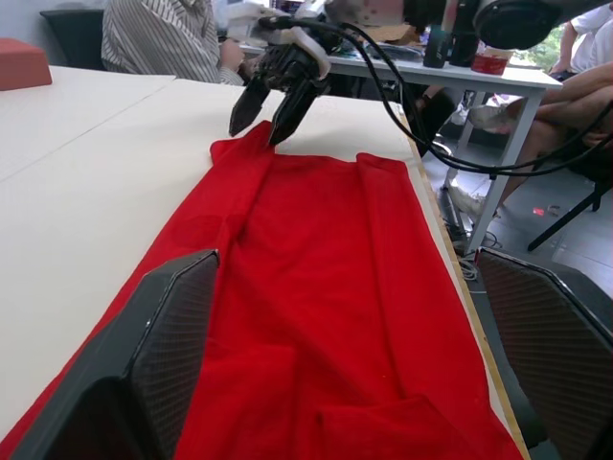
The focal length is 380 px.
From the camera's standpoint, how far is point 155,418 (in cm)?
6.0

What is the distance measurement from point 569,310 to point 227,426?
144 mm

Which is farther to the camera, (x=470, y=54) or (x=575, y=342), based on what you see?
(x=470, y=54)

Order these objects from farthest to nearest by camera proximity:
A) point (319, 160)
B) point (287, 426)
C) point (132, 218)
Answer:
point (319, 160) → point (132, 218) → point (287, 426)

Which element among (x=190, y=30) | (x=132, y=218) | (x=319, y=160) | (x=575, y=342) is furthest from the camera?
(x=190, y=30)

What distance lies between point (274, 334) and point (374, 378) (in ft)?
0.191

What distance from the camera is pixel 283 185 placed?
0.363 m

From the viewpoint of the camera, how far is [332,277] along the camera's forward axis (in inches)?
10.06

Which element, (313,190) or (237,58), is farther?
(237,58)

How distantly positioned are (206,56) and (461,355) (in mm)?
945

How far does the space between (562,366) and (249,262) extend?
0.210m

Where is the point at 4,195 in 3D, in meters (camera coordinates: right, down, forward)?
(-0.264, -0.030, 0.324)

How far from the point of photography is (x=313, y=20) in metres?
0.351

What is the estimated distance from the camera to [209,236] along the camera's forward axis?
0.899ft

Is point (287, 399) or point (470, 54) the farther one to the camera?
point (470, 54)

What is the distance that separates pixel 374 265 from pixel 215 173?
177mm

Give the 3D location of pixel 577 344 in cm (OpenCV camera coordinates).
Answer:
(4.7, 2.0, 6.4)

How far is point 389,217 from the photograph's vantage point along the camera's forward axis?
1.076ft

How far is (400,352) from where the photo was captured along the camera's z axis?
20.4 cm

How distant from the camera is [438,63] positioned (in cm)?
97.8

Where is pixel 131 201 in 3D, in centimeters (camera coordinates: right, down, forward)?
(-15.2, -2.4, 32.5)

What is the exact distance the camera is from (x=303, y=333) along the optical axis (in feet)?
0.687

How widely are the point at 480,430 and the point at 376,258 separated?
131mm
